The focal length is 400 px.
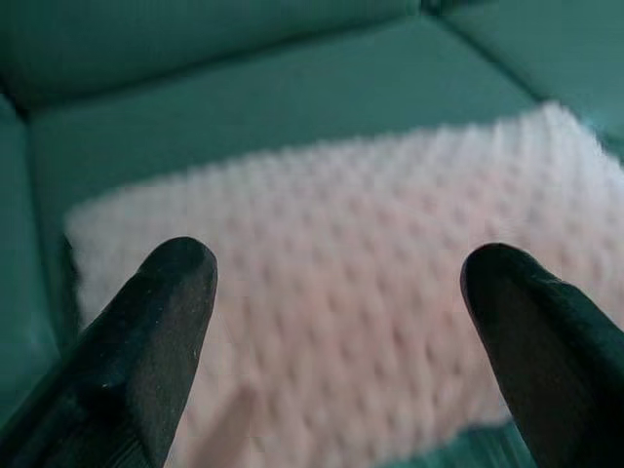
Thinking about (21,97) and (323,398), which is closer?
(323,398)

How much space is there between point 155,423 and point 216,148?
14.14 inches

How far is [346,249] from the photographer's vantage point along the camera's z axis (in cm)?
23.5

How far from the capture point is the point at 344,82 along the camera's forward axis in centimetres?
45.7

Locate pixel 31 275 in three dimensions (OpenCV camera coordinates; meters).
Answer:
(-0.247, 0.034, 0.337)

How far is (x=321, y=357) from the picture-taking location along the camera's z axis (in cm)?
21.7

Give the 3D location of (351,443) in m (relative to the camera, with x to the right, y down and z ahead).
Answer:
(0.019, 0.116, 0.221)

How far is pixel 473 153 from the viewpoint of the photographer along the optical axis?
0.898 feet

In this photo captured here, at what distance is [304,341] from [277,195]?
0.100 m

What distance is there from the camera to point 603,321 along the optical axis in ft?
0.221

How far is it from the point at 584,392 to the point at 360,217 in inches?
7.37

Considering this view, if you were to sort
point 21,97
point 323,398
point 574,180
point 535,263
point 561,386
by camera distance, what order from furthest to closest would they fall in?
point 21,97 → point 574,180 → point 323,398 → point 535,263 → point 561,386

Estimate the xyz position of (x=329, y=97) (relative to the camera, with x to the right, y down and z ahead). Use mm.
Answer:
(13, -155, 441)

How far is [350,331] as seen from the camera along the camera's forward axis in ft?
0.723

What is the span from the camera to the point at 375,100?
440 mm

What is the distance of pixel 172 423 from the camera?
76mm

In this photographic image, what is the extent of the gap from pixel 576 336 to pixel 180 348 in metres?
0.072

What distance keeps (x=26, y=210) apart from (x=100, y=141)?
98 mm

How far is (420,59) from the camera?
0.492m

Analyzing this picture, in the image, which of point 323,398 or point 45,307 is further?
point 45,307

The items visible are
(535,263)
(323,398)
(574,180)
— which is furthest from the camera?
(574,180)

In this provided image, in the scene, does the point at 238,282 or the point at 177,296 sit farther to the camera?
the point at 238,282

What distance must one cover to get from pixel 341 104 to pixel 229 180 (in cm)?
20.4
